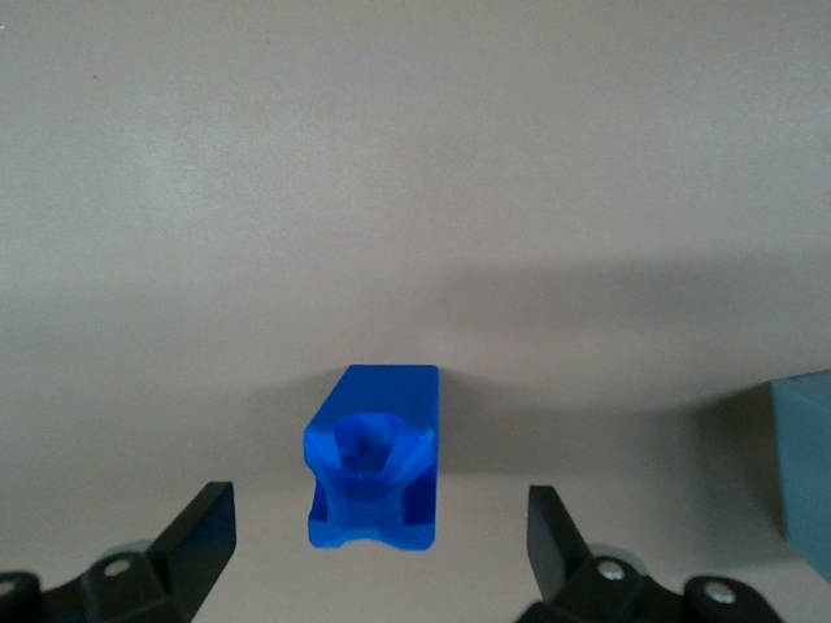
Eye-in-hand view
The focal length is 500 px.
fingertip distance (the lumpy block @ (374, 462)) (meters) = 0.016
